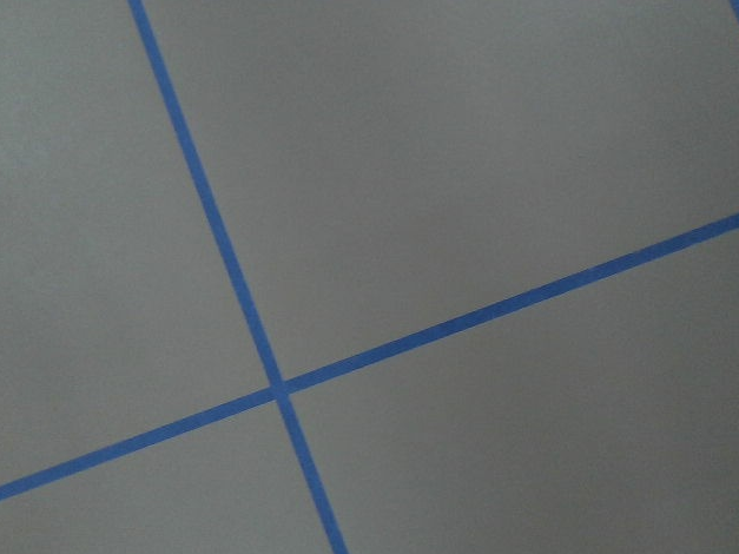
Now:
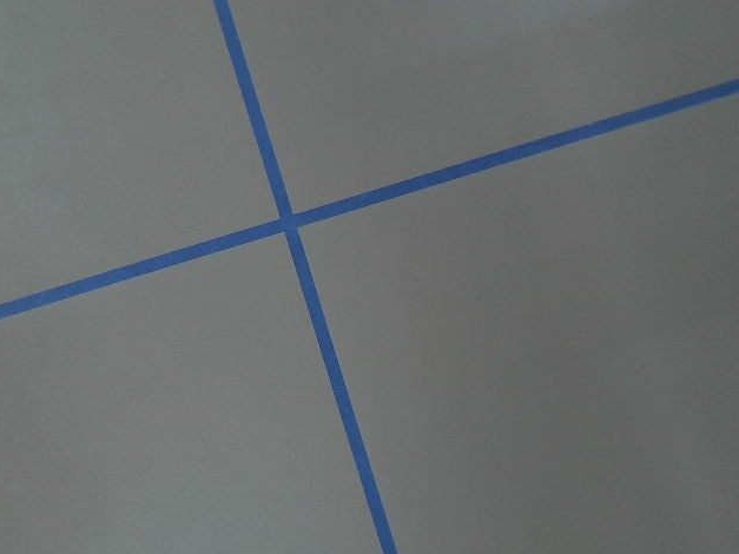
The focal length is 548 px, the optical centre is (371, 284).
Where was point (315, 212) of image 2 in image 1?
[306, 378]
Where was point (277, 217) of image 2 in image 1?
[267, 385]
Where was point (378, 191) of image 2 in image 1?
[370, 352]
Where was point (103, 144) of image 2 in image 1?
[91, 320]
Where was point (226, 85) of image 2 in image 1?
[210, 252]
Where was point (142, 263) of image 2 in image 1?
[134, 439]
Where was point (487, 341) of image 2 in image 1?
[494, 507]
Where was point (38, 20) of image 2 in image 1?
[24, 200]
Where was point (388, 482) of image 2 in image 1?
out of view
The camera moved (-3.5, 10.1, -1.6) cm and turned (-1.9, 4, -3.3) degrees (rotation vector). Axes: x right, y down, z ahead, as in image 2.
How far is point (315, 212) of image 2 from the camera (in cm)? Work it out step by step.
In image 1: (306, 378)
Lens distortion: small
Without the rotation = (306, 378) rotated by (1.9, -4, 3.3) degrees = (262, 355)
Disparity in y = 355 - 212 = 143 px
Pixels from centre = 355 - 284 = 71 px
Depth = (focal length * move down - pixels from centre * move ahead) / disparity = (548 * 10.1 - 71 * (-1.6)) / 143 = (5534.8 - (-113.6)) / 143 = 5648.4 / 143 = 39.5 cm
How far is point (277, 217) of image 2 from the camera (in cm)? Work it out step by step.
In image 1: (267, 385)
Lens distortion: small
Without the rotation = (267, 385) rotated by (1.9, -4, 3.3) degrees = (222, 360)
Disparity in y = 360 - 217 = 143 px
Pixels from centre = 360 - 284 = 76 px
Depth = (focal length * move down - pixels from centre * move ahead) / disparity = (548 * 10.1 - 76 * (-1.6)) / 143 = (5534.8 - (-121.6)) / 143 = 5656.4 / 143 = 39.6 cm
